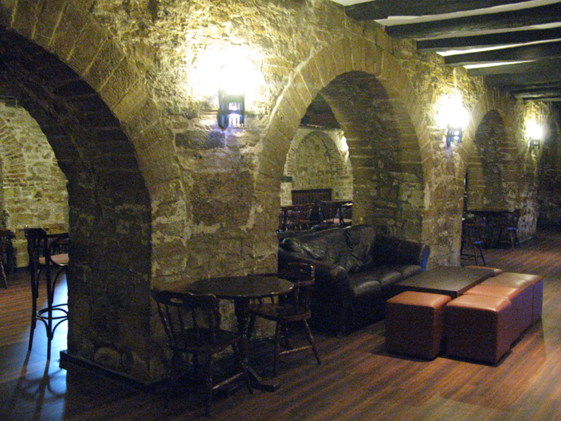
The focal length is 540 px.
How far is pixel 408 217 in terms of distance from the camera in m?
6.62

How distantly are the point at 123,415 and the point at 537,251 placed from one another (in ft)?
27.4

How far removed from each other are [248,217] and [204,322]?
2.76ft

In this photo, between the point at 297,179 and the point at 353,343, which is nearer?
the point at 353,343

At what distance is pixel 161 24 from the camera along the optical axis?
11.1ft

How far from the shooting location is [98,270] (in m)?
3.80

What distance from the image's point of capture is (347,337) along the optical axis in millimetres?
4656

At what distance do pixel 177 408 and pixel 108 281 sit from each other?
1031 mm

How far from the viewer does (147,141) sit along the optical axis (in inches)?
132

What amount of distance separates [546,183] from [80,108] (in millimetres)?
13188

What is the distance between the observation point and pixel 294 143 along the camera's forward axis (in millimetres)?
12195

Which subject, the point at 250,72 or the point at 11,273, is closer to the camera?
the point at 250,72

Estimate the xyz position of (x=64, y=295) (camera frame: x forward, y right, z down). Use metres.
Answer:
(6.13, -2.46, 0.96)

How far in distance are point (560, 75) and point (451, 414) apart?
6353 mm

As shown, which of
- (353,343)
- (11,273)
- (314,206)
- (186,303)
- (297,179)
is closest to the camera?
(186,303)

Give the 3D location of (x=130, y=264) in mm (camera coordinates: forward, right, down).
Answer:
(3588, -998, 357)

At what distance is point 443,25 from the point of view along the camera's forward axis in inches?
208

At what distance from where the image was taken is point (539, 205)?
45.7 feet

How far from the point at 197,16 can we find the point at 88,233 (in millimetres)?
1682

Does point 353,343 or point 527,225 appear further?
point 527,225

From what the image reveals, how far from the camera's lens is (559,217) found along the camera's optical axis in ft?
44.8

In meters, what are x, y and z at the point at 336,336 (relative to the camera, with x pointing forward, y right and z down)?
(4.68, 0.49, 1.09)

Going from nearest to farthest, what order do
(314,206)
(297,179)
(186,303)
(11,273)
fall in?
(186,303) → (11,273) → (314,206) → (297,179)
